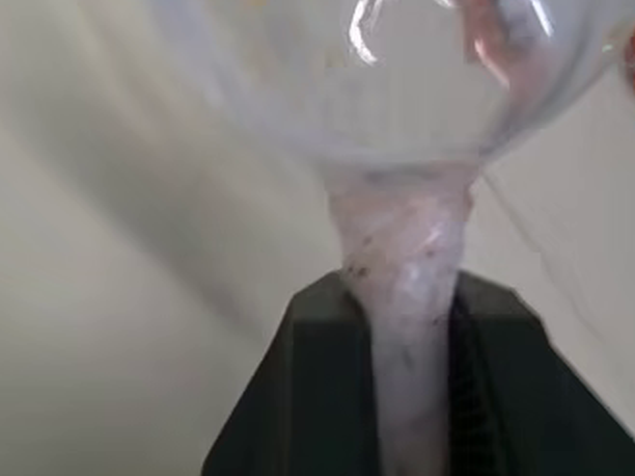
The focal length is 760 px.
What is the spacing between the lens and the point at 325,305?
8.0cm

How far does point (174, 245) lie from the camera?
147 mm

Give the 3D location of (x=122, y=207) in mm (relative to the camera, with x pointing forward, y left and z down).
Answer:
(142, 36, -6)

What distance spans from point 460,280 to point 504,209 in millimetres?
198

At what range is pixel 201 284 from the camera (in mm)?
148

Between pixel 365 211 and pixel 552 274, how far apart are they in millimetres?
222

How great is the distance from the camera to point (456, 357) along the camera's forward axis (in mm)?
78

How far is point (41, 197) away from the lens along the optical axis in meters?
0.132

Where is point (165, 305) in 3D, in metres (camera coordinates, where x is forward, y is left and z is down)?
(0.141, 0.028, 0.012)

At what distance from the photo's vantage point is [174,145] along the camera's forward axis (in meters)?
0.157

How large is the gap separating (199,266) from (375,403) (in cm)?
8.4

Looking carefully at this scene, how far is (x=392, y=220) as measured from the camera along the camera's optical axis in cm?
8.2

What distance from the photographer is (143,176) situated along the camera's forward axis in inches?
5.86

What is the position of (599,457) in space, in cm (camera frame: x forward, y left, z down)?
(6.5, -2.4, 1.9)

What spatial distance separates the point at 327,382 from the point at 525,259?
21.8 centimetres

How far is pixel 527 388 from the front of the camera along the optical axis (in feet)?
0.226

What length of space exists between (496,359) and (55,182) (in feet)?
0.301
